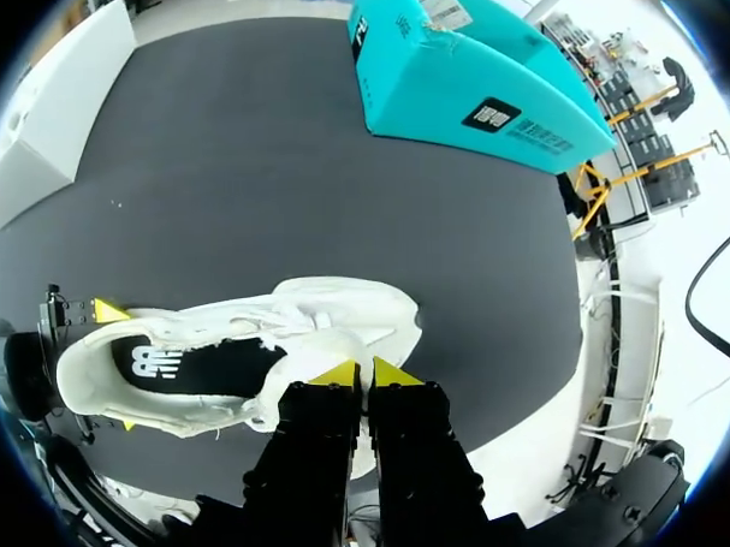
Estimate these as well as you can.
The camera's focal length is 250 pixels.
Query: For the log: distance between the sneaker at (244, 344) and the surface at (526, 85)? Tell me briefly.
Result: About 33.5 cm apart.
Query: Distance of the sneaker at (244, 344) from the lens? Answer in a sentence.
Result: It's about 15.8 cm away.
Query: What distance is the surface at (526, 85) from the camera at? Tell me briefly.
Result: 16.0 cm from the camera.
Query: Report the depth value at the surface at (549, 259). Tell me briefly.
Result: Depth: 32.8 cm.
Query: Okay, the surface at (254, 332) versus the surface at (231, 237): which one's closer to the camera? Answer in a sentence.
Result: The surface at (254, 332) is the nearer one.
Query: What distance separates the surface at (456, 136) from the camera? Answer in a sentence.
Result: It's 26.8 cm away.
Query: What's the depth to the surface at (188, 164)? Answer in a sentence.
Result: I'd estimate 20.1 cm.
